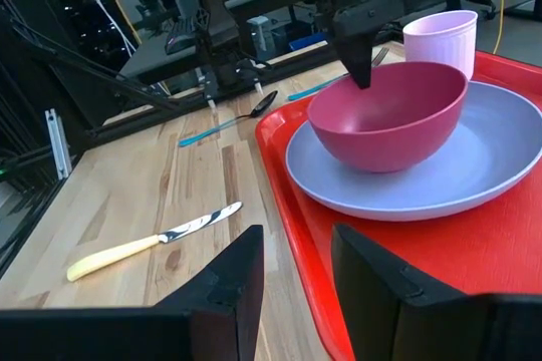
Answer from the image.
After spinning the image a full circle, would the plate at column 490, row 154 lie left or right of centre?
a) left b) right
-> b
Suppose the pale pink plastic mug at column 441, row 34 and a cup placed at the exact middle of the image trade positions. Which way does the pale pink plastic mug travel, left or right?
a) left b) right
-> a
